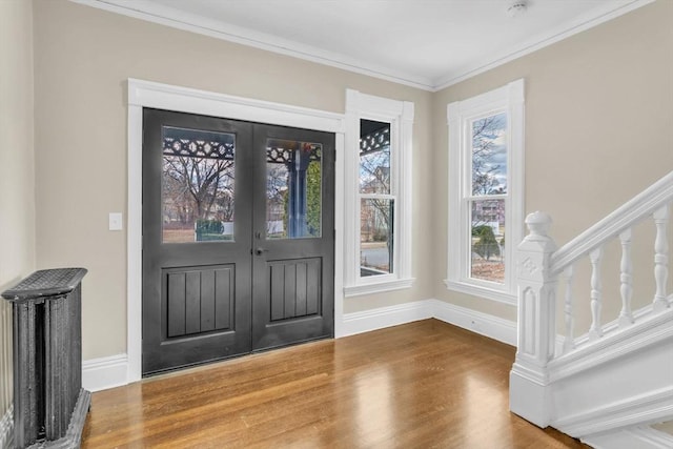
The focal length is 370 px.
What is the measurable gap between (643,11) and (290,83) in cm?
273

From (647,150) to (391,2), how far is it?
6.92ft

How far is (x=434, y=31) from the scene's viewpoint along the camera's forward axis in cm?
316

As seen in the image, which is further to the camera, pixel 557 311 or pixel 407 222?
pixel 407 222

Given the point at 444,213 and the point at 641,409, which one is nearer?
the point at 641,409

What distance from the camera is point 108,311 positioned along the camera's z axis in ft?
8.96

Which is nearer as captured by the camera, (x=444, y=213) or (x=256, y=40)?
(x=256, y=40)

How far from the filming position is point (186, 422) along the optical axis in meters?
2.25

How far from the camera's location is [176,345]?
2957mm

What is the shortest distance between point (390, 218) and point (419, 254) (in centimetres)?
56

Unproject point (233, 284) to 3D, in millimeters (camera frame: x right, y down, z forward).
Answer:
(-880, 514, 3184)

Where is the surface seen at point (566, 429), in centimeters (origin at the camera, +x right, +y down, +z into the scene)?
(131, 117, 212)

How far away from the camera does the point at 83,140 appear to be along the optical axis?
2621 millimetres

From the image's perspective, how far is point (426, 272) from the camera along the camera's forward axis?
14.4 ft

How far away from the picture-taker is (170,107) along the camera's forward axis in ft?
9.48

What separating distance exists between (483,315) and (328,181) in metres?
2.11

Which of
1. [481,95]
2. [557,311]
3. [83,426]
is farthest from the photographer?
[481,95]

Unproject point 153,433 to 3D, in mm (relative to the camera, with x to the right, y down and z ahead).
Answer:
(-1053, 1201, 2129)

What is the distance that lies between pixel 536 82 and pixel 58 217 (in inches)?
156

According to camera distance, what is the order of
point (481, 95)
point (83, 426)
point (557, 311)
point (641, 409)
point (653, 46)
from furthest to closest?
point (481, 95), point (557, 311), point (653, 46), point (83, 426), point (641, 409)

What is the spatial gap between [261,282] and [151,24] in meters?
2.23

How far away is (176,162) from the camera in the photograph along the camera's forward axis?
9.75ft

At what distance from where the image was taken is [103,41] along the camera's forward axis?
2.68 m
